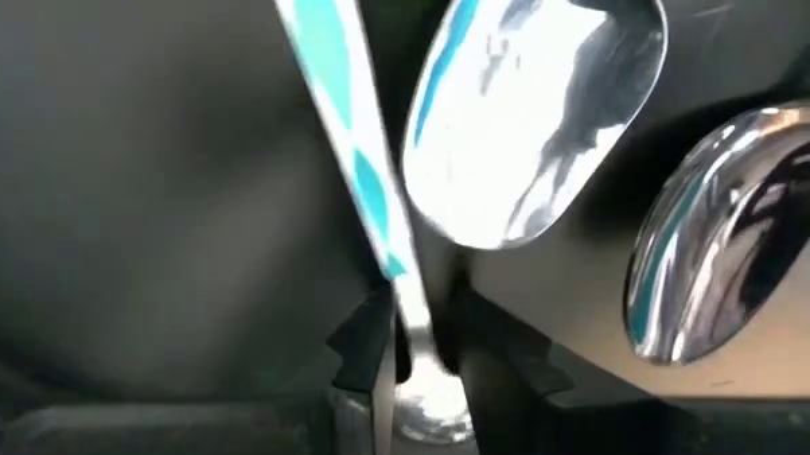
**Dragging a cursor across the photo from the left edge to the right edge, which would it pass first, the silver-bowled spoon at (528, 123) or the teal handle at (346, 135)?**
the teal handle

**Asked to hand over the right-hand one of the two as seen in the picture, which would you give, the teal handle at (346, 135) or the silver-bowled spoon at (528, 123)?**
the silver-bowled spoon

